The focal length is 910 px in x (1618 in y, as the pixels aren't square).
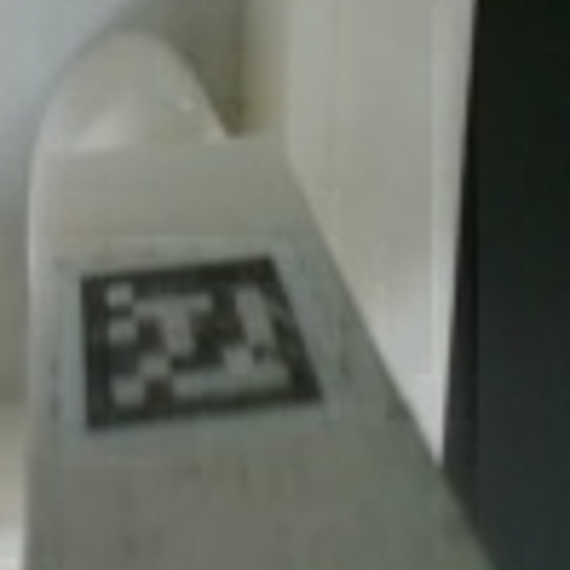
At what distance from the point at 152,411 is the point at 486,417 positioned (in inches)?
4.54

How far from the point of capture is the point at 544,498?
185 mm

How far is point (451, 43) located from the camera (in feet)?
0.424

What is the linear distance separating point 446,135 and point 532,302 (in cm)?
5.0

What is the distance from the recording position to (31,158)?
0.461ft

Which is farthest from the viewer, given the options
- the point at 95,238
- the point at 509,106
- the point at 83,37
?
the point at 509,106

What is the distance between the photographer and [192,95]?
5.35 inches

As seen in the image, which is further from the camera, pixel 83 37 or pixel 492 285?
pixel 492 285

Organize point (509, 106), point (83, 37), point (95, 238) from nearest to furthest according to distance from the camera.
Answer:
point (95, 238), point (83, 37), point (509, 106)

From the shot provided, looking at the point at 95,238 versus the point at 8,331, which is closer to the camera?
the point at 95,238

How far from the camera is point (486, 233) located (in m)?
0.169

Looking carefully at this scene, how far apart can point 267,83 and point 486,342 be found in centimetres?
6.1

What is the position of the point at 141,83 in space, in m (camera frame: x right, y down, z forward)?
(-0.021, -0.016, 0.129)

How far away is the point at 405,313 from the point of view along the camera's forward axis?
13.6 centimetres

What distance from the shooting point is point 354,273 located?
0.133 m

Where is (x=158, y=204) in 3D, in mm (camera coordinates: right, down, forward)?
(-13, -5, 94)

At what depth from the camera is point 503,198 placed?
0.169 metres

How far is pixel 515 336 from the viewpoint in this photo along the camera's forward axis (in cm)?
17.6

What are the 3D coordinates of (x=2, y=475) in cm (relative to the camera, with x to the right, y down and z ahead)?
(-4.3, 1.6, 13.5)

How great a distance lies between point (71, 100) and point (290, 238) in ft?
0.171

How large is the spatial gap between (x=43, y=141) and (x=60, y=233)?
47mm

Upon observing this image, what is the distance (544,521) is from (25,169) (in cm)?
10.7
